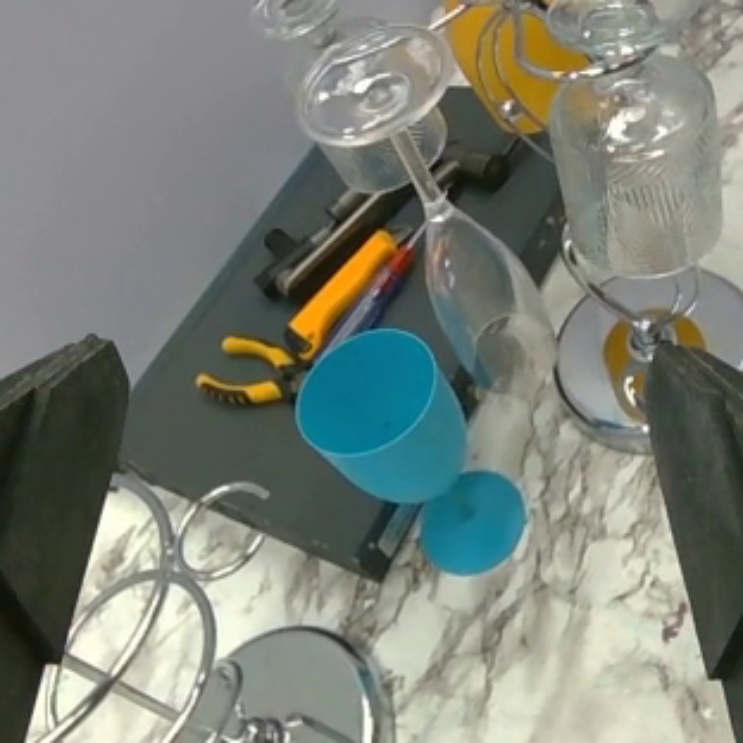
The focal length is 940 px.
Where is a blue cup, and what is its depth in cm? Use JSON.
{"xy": [377, 406], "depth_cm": 56.1}
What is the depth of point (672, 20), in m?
0.34
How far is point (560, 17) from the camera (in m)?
0.36
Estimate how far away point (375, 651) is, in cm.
59.0
